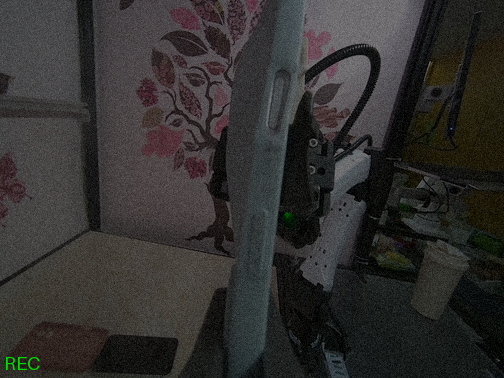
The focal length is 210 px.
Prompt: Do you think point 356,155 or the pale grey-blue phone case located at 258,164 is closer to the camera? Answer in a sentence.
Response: The pale grey-blue phone case located at 258,164 is closest.

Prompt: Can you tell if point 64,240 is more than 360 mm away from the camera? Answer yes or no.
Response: yes

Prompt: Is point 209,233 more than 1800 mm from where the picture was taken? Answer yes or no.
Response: no

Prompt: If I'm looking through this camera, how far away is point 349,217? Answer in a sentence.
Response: It's roughly 451 mm from the lens.

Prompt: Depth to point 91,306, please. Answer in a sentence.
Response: Point 91,306 sits about 493 mm away.

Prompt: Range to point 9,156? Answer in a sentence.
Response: The camera is 517 mm from point 9,156.

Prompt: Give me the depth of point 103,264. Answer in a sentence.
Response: Point 103,264 sits about 623 mm away.

